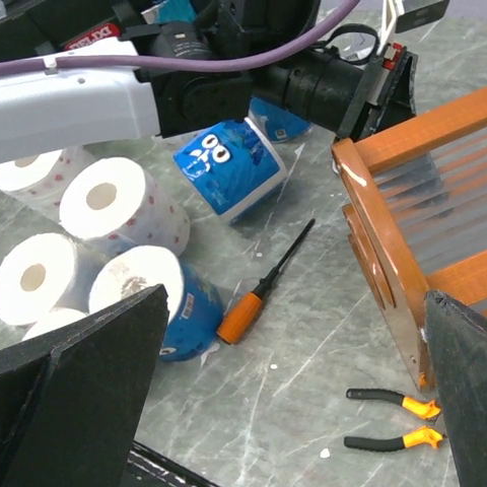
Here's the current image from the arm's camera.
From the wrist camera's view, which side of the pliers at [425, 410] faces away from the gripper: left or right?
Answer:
right
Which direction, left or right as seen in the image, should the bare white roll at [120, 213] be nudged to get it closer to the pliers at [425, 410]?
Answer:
right
